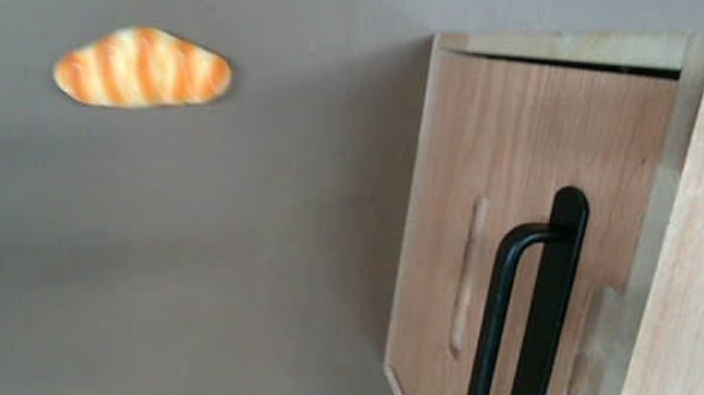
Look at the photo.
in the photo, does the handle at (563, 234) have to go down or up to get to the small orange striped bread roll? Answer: up
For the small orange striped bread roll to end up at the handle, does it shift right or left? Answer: right
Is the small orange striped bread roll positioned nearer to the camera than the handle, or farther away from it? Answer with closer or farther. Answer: farther
